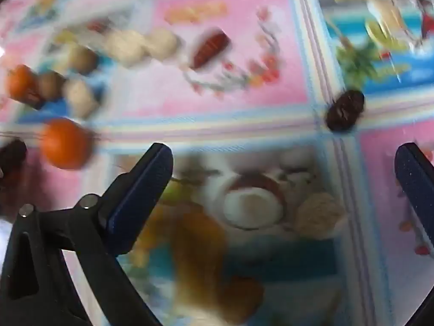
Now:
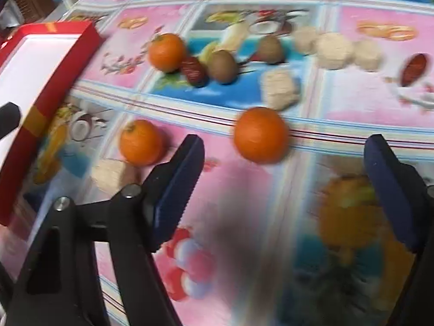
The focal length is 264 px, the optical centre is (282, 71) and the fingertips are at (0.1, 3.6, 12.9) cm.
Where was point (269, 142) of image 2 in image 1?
[66, 150]
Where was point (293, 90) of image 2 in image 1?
[90, 98]
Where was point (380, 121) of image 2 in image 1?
[169, 112]
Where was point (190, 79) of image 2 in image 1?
[32, 104]
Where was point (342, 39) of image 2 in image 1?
[136, 35]
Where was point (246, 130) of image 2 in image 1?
[47, 143]
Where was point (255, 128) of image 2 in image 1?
[52, 139]
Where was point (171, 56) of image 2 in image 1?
[20, 86]
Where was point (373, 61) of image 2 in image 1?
[163, 50]
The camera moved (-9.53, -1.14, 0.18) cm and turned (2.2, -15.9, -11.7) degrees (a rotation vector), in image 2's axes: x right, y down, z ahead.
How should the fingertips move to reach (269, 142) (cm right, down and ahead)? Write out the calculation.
Match in image 1: (66, 150)
Lens distortion: too large to triangulate
Depth by eye ≈ 13.8 cm
Right of the camera = (x - centre x) × depth / focal length = (269 - 282) × 13.8 / 264 = -0.7 cm
Down from the camera = (y - centre y) × depth / focal length = (142 - 71) × 13.8 / 264 = 3.7 cm
From the fingertips = (right, down, depth) - fingertips = (-0.7, 3.7, 13.8) - (0.1, 3.6, 12.9) = (-0.8, 0.1, 0.9) cm
Between the fingers? maybe
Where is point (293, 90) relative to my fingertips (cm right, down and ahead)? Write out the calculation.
Match in image 1: (90, 98)
Lens distortion: too large to triangulate
Depth by eye ≈ 17.0 cm
Right of the camera = (x - centre x) × depth / focal length = (293 - 282) × 17.0 / 264 = 0.7 cm
Down from the camera = (y - centre y) × depth / focal length = (90 - 71) × 17.0 / 264 = 1.2 cm
From the fingertips = (right, down, depth) - fingertips = (0.7, 1.2, 17.0) - (0.1, 3.6, 12.9) = (0.6, -2.4, 4.1) cm
Between the fingers? no
